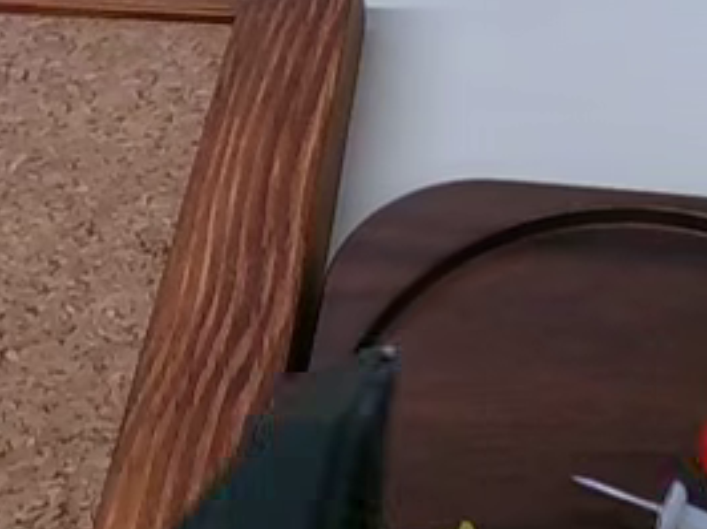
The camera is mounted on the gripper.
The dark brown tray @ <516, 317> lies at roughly 14.6 cm from the camera.
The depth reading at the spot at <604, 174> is 17.5 cm.
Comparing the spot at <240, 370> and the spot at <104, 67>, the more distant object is the spot at <104, 67>.
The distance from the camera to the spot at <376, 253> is 15.0 cm.
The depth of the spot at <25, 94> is 17.1 cm.
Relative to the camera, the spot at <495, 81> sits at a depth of 18.8 cm.
